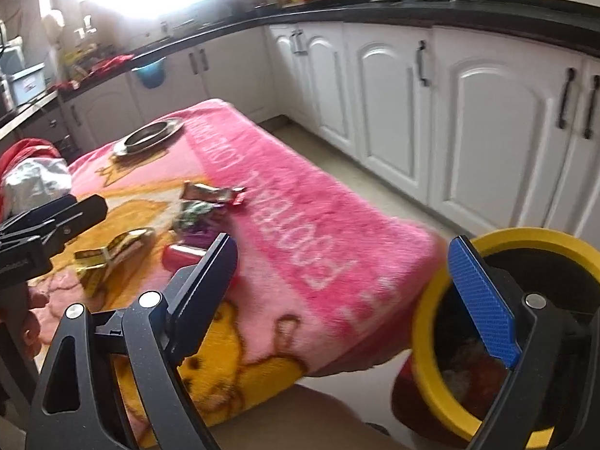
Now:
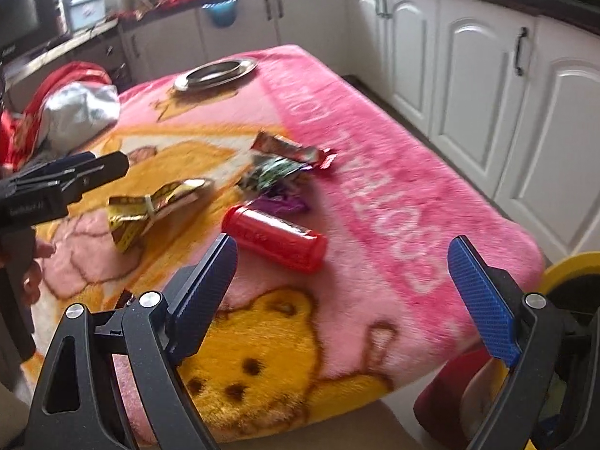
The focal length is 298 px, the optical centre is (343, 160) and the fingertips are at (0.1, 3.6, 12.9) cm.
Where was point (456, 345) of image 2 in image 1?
[352, 327]
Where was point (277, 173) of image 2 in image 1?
[197, 213]
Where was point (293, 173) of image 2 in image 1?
[209, 212]
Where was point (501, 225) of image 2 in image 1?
[388, 223]
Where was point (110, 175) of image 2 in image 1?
[88, 222]
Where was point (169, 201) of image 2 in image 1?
[121, 248]
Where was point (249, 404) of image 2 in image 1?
[195, 392]
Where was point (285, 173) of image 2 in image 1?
[203, 212]
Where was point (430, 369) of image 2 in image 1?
[335, 350]
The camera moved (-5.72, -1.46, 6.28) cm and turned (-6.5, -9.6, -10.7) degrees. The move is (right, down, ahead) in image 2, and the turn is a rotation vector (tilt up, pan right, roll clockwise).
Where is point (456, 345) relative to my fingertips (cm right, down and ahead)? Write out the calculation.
Same point in image 1: (352, 327)
Lens distortion: too large to triangulate
Depth by eye ~ 16.8 cm
Right of the camera ~ 7.9 cm
Down from the camera ~ 13.0 cm
From the fingertips = (right, down, depth) - fingertips = (7.9, 13.0, 16.8) - (0.1, 3.6, 12.9) = (7.8, 9.4, 3.9) cm
Is that point where the fingertips would close? no
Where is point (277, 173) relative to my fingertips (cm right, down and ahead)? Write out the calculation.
Same point in image 1: (197, 213)
Lens distortion: too large to triangulate
Depth by eye ~ 27.0 cm
Right of the camera = (x - centre x) * depth / focal length = (277 - 343) * 27.0 / 298 = -6.0 cm
Down from the camera = (y - centre y) * depth / focal length = (173 - 160) * 27.0 / 298 = 1.2 cm
From the fingertips = (right, down, depth) - fingertips = (-6.0, 1.2, 27.0) - (0.1, 3.6, 12.9) = (-6.1, -2.4, 14.1) cm
Is that point where the fingertips would close? no
